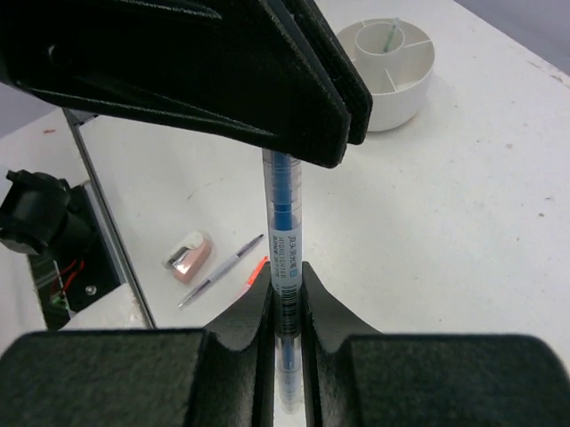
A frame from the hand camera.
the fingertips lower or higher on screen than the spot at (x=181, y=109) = lower
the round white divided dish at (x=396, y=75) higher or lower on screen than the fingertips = higher
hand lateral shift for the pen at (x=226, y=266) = 9 centimeters to the left
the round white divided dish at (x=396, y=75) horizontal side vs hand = right
